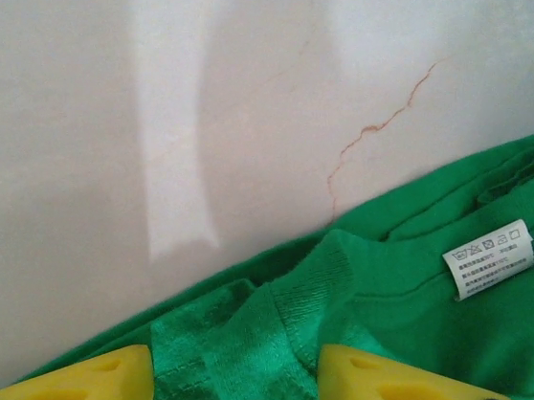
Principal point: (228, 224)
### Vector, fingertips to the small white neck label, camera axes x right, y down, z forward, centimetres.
(10.2, -2.4, 4.8)

